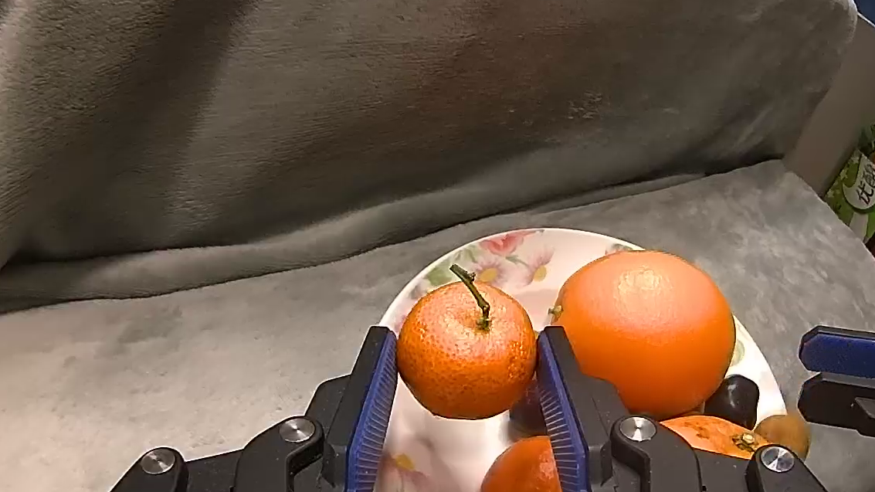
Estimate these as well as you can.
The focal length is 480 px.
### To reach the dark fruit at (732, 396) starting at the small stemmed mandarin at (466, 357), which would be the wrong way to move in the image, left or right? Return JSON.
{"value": "left"}

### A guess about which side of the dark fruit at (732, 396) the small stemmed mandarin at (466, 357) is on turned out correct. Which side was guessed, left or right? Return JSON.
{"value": "left"}

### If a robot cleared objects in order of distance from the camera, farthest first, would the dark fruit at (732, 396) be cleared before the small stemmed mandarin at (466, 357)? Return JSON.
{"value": "yes"}

